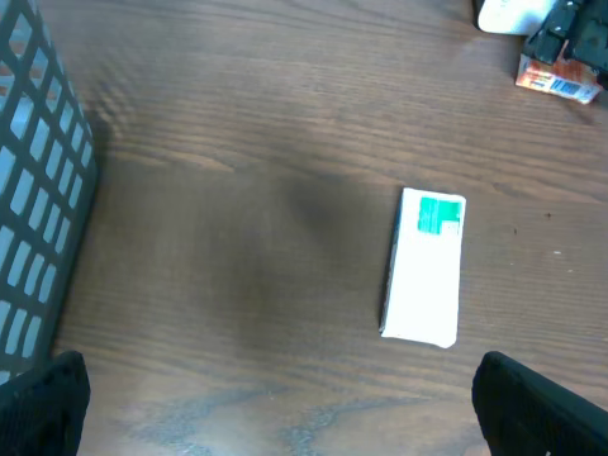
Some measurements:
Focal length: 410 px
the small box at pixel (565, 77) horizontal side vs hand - right
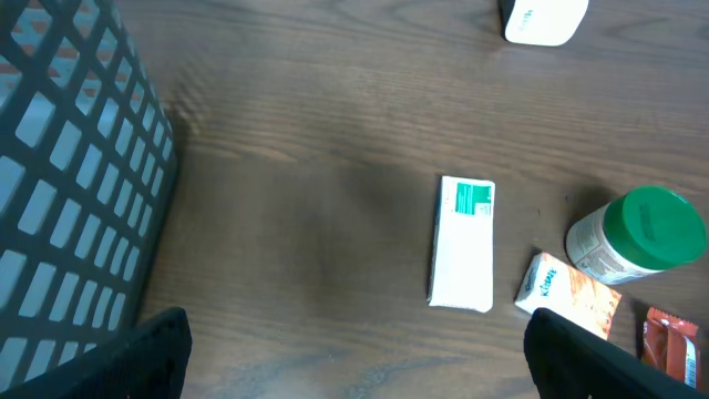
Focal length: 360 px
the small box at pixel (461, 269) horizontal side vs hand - right
